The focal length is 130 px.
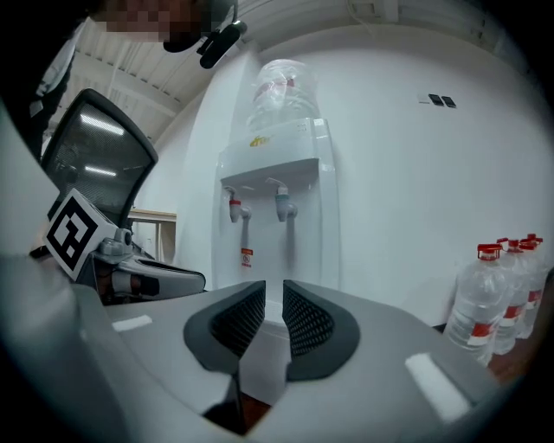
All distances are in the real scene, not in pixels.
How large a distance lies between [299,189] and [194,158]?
2.874 feet

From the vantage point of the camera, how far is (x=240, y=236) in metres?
0.309

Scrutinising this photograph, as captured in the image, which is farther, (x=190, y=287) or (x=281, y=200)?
(x=281, y=200)

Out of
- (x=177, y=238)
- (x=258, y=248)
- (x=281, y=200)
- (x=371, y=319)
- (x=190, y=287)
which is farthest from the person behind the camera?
(x=177, y=238)

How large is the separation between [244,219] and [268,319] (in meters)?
0.220

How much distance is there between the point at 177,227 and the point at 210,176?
44.9cm

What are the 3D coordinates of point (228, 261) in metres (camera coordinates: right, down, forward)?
(-0.123, 0.112, 0.313)

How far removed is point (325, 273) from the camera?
0.196 meters

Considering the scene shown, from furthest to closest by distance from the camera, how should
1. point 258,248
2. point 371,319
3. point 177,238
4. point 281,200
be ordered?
point 177,238, point 258,248, point 281,200, point 371,319

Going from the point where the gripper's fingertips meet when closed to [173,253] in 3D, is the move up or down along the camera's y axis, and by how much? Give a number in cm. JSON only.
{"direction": "down", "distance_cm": 36.0}

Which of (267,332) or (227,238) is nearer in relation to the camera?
(267,332)

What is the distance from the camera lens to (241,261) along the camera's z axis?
301 millimetres

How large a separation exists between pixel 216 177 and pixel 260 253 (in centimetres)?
22.8

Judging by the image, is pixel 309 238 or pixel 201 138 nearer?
pixel 309 238

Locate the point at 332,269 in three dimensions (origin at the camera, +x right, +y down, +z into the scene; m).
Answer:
(0.091, 0.084, 0.193)

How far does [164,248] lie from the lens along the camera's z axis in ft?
4.629

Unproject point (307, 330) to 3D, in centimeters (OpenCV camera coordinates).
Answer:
(2.1, 7.5, 6.9)

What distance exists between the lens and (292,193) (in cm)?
26.2

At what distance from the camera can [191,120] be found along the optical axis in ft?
4.570

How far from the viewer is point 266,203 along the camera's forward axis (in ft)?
0.940

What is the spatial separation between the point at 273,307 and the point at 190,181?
864 millimetres

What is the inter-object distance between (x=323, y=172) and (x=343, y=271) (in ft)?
1.417

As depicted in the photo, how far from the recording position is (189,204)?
0.721 m

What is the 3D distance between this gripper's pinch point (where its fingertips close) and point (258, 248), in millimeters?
182

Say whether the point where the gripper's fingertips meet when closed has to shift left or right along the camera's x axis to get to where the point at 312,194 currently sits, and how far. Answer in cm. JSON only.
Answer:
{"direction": "right", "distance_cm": 7.6}

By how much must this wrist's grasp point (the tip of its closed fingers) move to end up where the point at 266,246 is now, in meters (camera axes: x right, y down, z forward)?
(-0.015, 0.008, 0.171)

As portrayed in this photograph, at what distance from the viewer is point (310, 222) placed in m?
0.236
